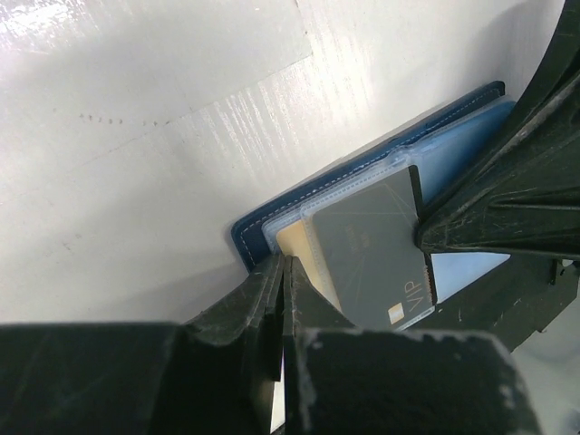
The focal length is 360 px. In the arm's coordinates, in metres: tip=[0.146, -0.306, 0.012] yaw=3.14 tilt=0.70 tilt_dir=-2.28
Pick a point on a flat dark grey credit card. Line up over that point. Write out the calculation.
Flat dark grey credit card: at (377, 244)
Going straight down, the gripper lands at: (277, 254)
Error right in the picture ≈ 0.049 m
Error up in the picture ≈ -0.003 m
Picture right, in the arm's axes = (cos(yaw), sin(yaw)) = (cos(3.14), sin(3.14)) = (-1.000, 0.002)
Picture up, in the arm's axes = (-sin(yaw), cos(yaw)) = (-0.002, -1.000)
Move = error right × picture right + error up × picture up = 0.049 × (-1.000, 0.002) + (-0.003) × (-0.002, -1.000) = (-0.049, 0.003) m
New position = tip + move = (0.146, -0.306) + (-0.049, 0.003) = (0.097, -0.303) m
Distance to move = √((-0.049)² + 0.003²) = 0.049 m
Lined up already (within 0.02 m)? 0.049 ≥ 0.02, so no
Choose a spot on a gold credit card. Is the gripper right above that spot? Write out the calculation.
Gold credit card: at (291, 242)
Going straight down, the gripper lands at: (277, 254)
Error right in the picture ≈ 0.005 m
Error up in the picture ≈ 0.006 m
Picture right, in the arm's axes = (cos(yaw), sin(yaw)) = (cos(3.14), sin(3.14)) = (-1.000, 0.002)
Picture up, in the arm's axes = (-sin(yaw), cos(yaw)) = (-0.002, -1.000)
Move = error right × picture right + error up × picture up = 0.005 × (-1.000, 0.002) + 0.006 × (-0.002, -1.000) = (-0.005, -0.006) m
New position = tip + move = (0.146, -0.306) + (-0.005, -0.006) = (0.141, -0.312) m
Distance to move = √((-0.005)² + (-0.006)²) = 0.008 m
Lined up (within 0.02 m)? 0.008 < 0.02, so yes
